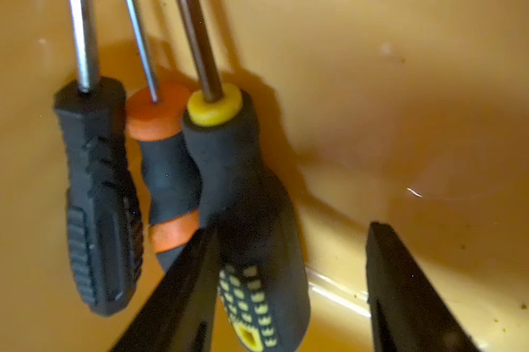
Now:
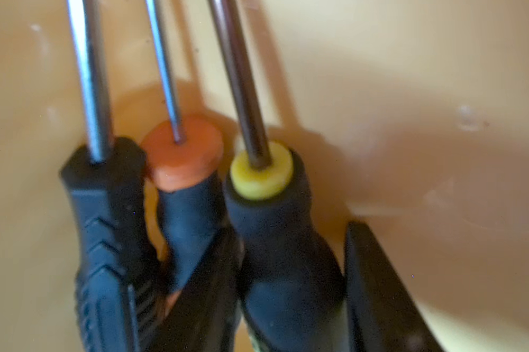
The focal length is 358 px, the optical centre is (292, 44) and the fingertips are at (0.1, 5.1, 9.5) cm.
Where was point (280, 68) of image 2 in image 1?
[227, 17]
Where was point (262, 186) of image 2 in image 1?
[215, 115]
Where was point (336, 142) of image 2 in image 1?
[277, 83]
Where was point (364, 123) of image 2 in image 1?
[301, 65]
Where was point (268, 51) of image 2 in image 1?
[217, 0]
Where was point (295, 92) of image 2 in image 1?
[240, 38]
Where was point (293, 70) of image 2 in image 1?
[237, 18]
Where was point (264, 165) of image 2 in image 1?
[217, 98]
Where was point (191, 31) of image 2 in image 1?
out of view
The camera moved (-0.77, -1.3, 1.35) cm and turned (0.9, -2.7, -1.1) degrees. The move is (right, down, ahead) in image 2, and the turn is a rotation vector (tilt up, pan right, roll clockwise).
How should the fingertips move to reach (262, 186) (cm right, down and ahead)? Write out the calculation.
In image 1: (215, 115)
Lens distortion: small
Without the rotation = (215, 115) rotated by (-0.9, 2.7, 1.1) degrees = (231, 119)
Disparity in y = 119 - 186 = -67 px
Pixels from centre = 119 - 44 = 75 px
Depth = (focal length * move down - pixels from centre * move ahead) / disparity = (358 * (-1.3) - 75 * 1.35) / (-67) = (-465.4 - 101.25) / (-67) = -566.65 / (-67) = 8.5 cm
Right of the camera ≈ -0.7 cm
Down from the camera ≈ 3.1 cm
Offset = (right, down, depth) - fingertips = (-0.7, 3.1, 8.5) - (0.1, 5.1, 9.5) = (-0.8, -2.0, -1.0) cm
If I closed now, would that point be between the fingertips? no
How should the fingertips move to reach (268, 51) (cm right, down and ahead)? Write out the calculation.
In image 1: (217, 0)
Lens distortion: small, but non-square pixels can throw off triangulation
Depth ≈ 8.2 cm
Right of the camera = (x - centre x) * depth / focal length = (268 - 292) * 8.2 / 358 = -0.5 cm
Down from the camera = (y - centre y) * depth / focal length = (51 - 44) * 8.2 / 358 = 0.2 cm
Offset = (right, down, depth) - fingertips = (-0.5, 0.2, 8.2) - (0.1, 5.1, 9.5) = (-0.6, -4.9, -1.3) cm
If I closed now, would that point be between the fingertips? no
